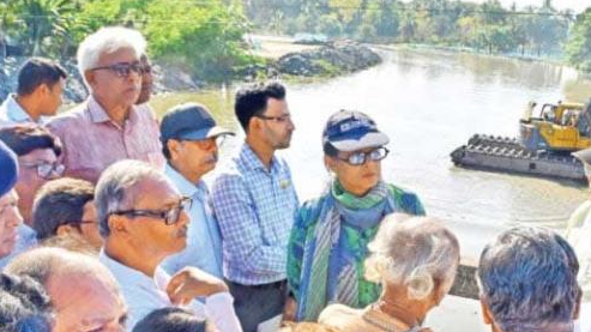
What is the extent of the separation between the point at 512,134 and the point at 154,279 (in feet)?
105

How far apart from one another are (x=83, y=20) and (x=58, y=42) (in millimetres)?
3756

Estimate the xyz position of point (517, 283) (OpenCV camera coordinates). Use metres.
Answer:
(0.57, 0.30, 1.86)

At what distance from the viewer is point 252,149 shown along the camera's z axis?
3.36 m

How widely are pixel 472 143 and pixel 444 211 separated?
465 cm

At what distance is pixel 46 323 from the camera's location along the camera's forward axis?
150cm

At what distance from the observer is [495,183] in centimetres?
2261

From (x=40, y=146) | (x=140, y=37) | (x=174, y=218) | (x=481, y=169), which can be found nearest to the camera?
(x=174, y=218)

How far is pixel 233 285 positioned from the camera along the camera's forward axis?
330cm

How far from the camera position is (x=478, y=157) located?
913 inches

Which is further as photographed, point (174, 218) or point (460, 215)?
point (460, 215)

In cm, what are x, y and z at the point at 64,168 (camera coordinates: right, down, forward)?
(-102, 1, 343)

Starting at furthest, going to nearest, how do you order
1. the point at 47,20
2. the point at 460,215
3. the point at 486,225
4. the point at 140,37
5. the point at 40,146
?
the point at 47,20 > the point at 460,215 > the point at 486,225 > the point at 140,37 > the point at 40,146

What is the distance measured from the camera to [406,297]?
2.08 metres

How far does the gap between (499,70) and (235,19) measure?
30438mm

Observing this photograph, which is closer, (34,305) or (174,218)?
(34,305)

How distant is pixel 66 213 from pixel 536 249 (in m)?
1.58

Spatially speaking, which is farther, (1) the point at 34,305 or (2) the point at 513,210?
(2) the point at 513,210

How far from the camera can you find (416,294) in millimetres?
2079

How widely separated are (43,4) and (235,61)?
57.6ft

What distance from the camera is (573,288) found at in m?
1.88

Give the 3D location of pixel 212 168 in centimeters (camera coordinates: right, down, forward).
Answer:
(-36, 1, 335)

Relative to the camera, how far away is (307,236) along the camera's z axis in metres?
2.92
